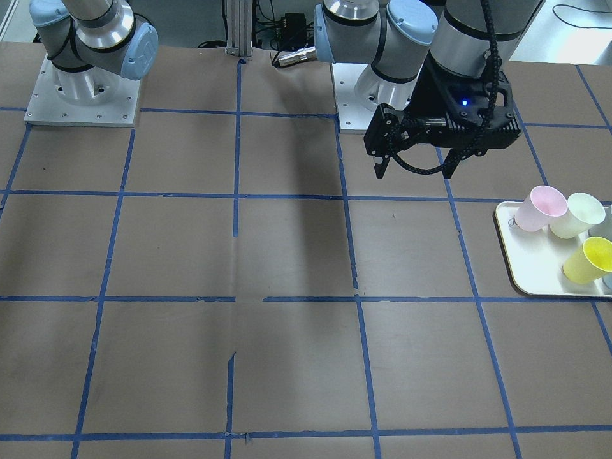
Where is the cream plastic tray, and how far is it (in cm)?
(535, 259), 92.2 cm
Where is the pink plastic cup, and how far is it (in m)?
(542, 203), 0.942 m
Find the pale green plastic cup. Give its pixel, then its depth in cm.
(584, 211), 93.0 cm
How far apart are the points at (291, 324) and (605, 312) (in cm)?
62.2
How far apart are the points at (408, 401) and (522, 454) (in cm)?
19.7
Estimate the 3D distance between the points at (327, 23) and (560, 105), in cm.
68.3
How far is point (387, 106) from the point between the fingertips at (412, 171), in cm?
12.0
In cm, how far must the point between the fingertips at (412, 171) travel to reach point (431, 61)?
17.1
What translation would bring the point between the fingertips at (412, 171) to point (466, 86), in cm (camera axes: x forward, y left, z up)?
-16.1, -0.2, 6.2
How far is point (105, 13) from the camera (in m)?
0.79
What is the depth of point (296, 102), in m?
1.11
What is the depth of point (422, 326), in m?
0.84
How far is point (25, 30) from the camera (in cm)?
223.7
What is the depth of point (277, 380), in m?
0.78
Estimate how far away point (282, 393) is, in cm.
77.2
